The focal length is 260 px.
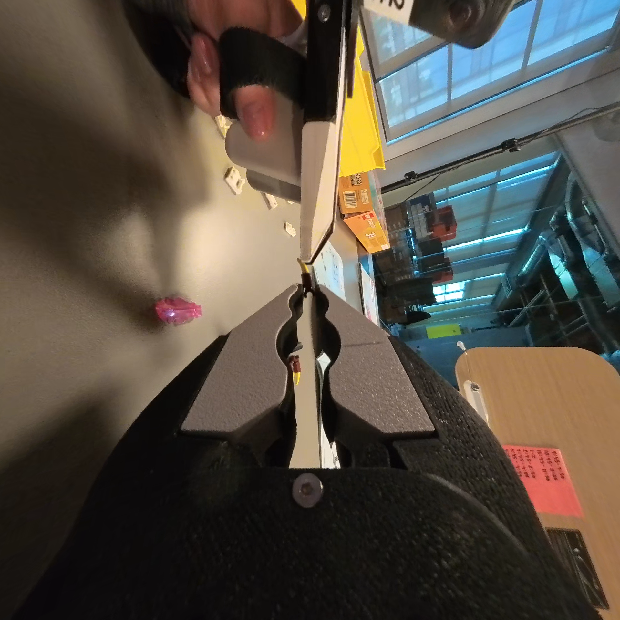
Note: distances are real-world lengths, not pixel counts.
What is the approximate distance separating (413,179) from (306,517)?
108.7 centimetres

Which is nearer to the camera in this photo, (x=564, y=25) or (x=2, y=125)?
(x=2, y=125)

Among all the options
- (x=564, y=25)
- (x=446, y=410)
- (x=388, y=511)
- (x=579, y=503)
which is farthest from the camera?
(x=564, y=25)

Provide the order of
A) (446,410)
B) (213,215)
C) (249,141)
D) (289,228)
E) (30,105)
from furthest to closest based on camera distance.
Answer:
(289,228) → (213,215) → (249,141) → (30,105) → (446,410)

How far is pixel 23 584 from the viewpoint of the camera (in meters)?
0.073

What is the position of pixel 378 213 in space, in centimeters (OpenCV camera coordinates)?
(14.0, -19.6, 53.2)

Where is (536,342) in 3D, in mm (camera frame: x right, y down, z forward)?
(4308, 612, 4954)

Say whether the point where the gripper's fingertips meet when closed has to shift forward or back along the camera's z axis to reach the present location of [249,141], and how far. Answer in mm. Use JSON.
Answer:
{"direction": "back", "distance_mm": 22}

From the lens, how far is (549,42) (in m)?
2.414

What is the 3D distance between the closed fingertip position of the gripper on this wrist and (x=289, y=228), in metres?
0.142

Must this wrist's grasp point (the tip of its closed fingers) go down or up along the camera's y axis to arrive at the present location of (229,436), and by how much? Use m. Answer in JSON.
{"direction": "down", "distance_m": 0.044}

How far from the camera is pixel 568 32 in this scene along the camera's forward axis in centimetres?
235.2

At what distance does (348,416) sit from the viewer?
0.224 feet

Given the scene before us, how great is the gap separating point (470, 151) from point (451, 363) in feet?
11.019

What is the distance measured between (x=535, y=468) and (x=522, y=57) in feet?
12.563

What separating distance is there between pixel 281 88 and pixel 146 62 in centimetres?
9.3

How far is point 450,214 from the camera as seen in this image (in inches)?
149.23

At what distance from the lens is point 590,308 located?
3434mm

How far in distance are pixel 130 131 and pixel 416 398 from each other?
0.572ft

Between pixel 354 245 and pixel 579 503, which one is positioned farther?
pixel 354 245

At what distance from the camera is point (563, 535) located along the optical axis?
0.327 m

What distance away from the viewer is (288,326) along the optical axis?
0.337 feet

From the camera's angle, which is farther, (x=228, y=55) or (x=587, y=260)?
(x=587, y=260)

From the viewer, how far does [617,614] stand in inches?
11.40

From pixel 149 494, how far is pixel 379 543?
4.5cm

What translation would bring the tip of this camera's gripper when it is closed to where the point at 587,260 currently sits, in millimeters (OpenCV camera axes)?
(3311, -575, 2953)

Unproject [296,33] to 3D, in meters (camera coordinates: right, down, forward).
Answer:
(-0.006, -0.133, 0.124)
